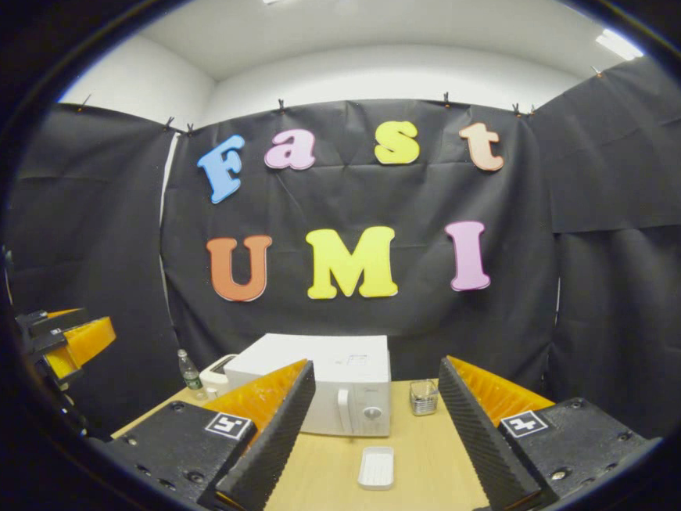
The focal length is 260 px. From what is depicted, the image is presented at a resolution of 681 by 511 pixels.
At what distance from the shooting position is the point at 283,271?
40.36 inches

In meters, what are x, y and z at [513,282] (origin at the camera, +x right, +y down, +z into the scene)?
(0.711, 0.123, 0.850)

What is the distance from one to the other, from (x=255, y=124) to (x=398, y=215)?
2.849 feet

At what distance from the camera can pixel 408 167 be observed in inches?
37.95

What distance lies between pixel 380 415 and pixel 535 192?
45.69 inches

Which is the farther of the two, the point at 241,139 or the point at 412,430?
the point at 241,139

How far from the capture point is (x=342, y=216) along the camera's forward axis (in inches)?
39.65

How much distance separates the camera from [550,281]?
80.0 cm

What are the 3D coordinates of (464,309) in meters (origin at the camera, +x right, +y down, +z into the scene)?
(0.491, 0.243, 0.886)

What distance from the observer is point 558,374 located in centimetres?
66.1

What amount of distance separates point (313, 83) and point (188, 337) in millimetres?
1660

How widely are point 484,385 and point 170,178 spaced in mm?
1348

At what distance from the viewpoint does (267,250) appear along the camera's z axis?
1034mm

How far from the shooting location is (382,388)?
47.5 centimetres

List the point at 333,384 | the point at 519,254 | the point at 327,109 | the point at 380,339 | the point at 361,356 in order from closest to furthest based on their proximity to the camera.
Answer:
1. the point at 333,384
2. the point at 361,356
3. the point at 380,339
4. the point at 519,254
5. the point at 327,109

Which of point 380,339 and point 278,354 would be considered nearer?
point 278,354

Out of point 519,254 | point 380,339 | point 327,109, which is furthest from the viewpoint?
point 327,109

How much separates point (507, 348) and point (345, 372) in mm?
788

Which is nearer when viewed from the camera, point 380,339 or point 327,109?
point 380,339

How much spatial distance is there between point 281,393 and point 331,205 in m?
0.958

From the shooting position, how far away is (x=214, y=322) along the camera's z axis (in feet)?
3.391

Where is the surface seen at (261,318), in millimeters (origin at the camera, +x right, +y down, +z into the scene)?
(-350, 307, 1023)

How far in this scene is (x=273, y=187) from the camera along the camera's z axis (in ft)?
3.387
